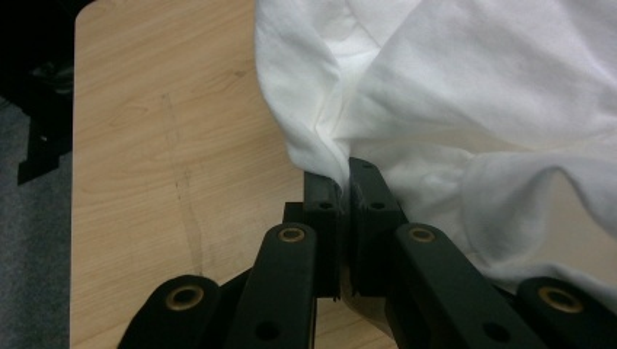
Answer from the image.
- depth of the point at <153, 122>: 9.4in
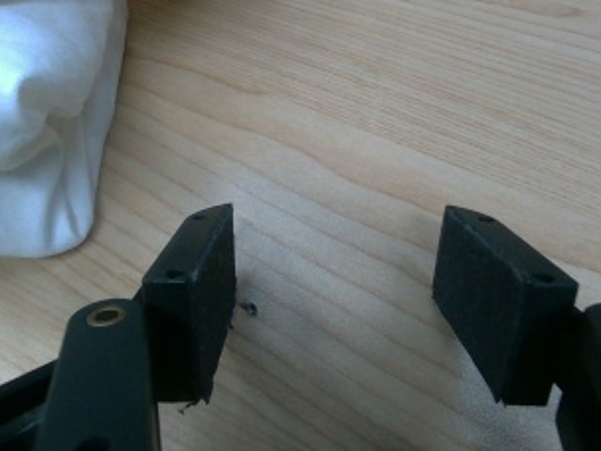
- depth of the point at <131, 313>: 2.6in
